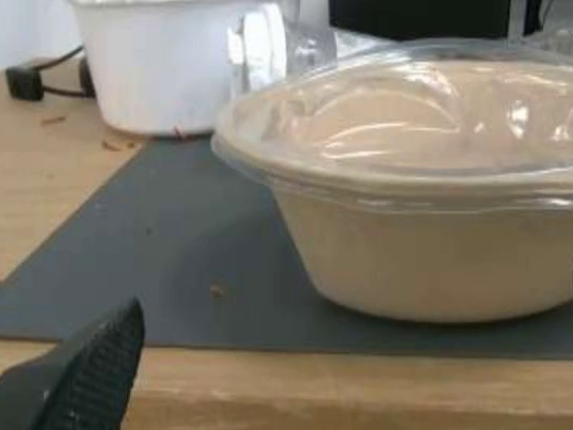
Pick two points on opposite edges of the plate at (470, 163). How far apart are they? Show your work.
Physical size ≈ 13.3 cm
Edge pixels: (470, 41), (470, 321)
Apparent size = 321 - 41 = 280 px
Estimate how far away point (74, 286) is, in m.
0.27
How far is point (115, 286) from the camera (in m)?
0.26
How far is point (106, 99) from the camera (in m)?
0.46
